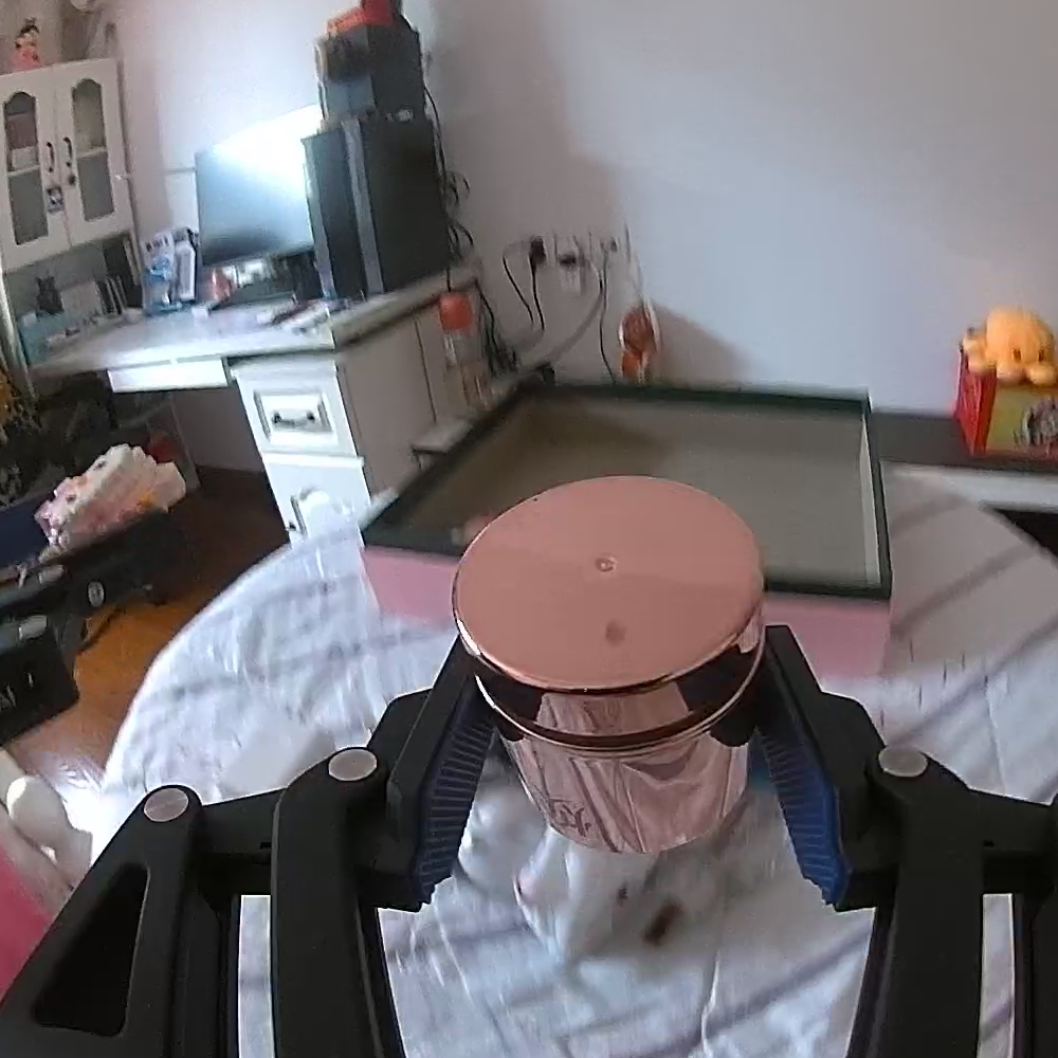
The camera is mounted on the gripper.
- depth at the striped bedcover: 15.3 cm.
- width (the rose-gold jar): 3.9 cm.
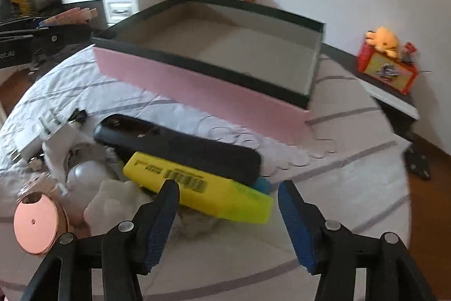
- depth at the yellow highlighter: 12.3 cm.
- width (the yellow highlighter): 2.4 cm.
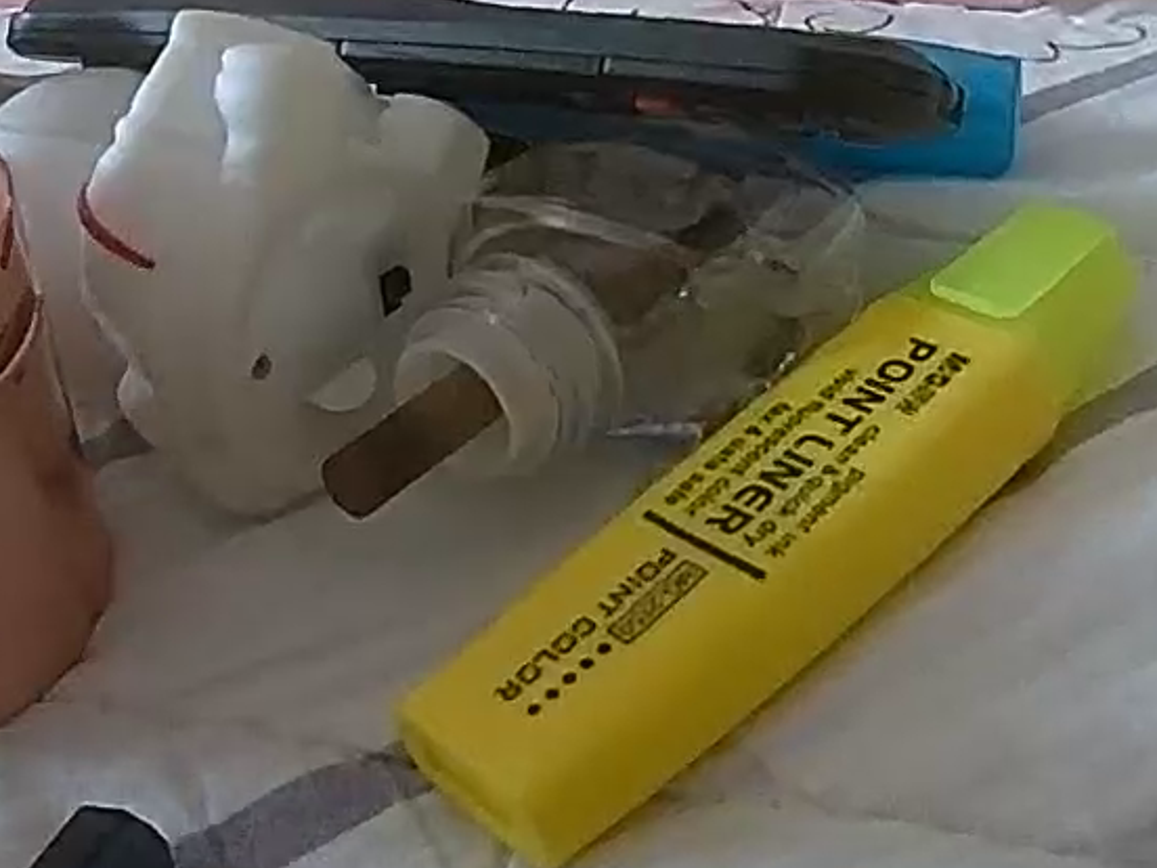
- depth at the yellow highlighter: 11.7 cm.
